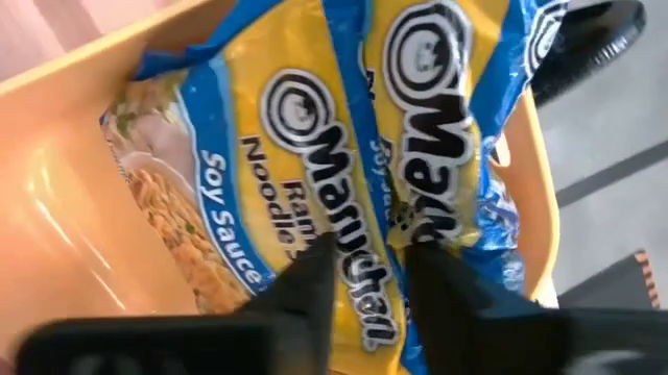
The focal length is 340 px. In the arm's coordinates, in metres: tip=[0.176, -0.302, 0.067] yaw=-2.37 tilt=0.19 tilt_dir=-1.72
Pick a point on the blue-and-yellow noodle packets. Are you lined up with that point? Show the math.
Blue-and-yellow noodle packets: pixel (314, 136)
Going straight down, the gripper lands at: (374, 246)
Error right in the picture ≈ -0.019 m
Error up in the picture ≈ 0.035 m
Picture right, in the arm's axes = (cos(yaw), sin(yaw)) = (cos(-2.37), sin(-2.37)) = (-0.717, -0.697)
Picture up, in the arm's axes = (-sin(yaw), cos(yaw)) = (0.697, -0.717)
Move = error right × picture right + error up × picture up = -0.019 × (-0.717, -0.697) + 0.035 × (0.697, -0.717) = (0.038, -0.012) m
Goal = tip + move = (0.176, -0.302) + (0.038, -0.012) = (0.214, -0.314) m
Length of the move = √(0.038² + (-0.012)²) = 0.040 m
Lined up (within 0.02 m)? 0.040 ≥ 0.02, so no
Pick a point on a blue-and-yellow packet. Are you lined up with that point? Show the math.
Blue-and-yellow packet: pixel (376, 223)
Going straight down, the gripper lands at: (374, 246)
Error right in the picture ≈ -0.002 m
Error up in the picture ≈ 0.011 m
Picture right, in the arm's axes = (cos(yaw), sin(yaw)) = (cos(-2.37), sin(-2.37)) = (-0.717, -0.697)
Picture up, in the arm's axes = (-sin(yaw), cos(yaw)) = (0.697, -0.717)
Move = error right × picture right + error up × picture up = -0.002 × (-0.717, -0.697) + 0.011 × (0.697, -0.717) = (0.009, -0.006) m
Goal = tip + move = (0.176, -0.302) + (0.009, -0.006) = (0.185, -0.308) m
Length of the move = √(0.009² + (-0.006)²) = 0.011 m
Lined up (within 0.02 m)? 0.011 < 0.02, so yes
